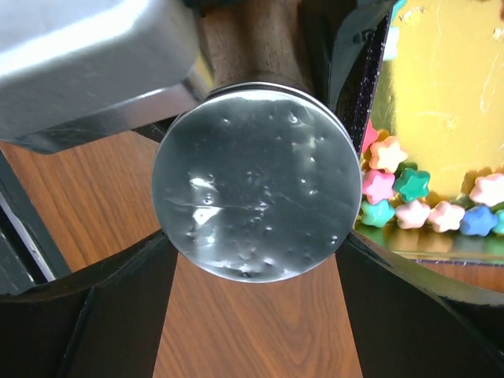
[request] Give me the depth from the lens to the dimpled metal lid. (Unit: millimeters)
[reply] About 120 millimetres.
